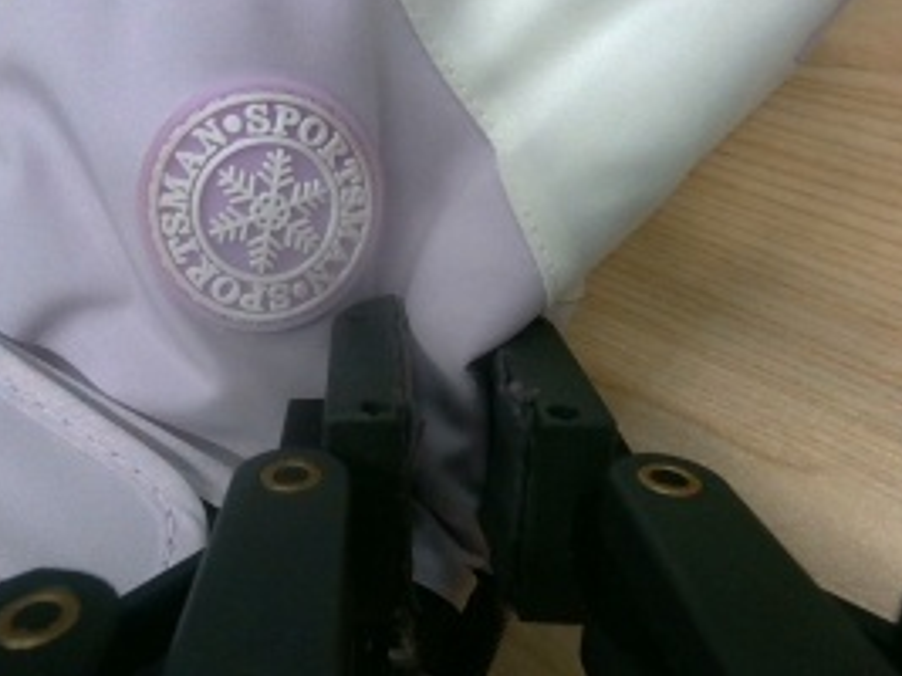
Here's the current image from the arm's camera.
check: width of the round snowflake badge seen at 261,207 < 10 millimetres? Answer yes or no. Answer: No
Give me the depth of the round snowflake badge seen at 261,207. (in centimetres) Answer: 9 centimetres
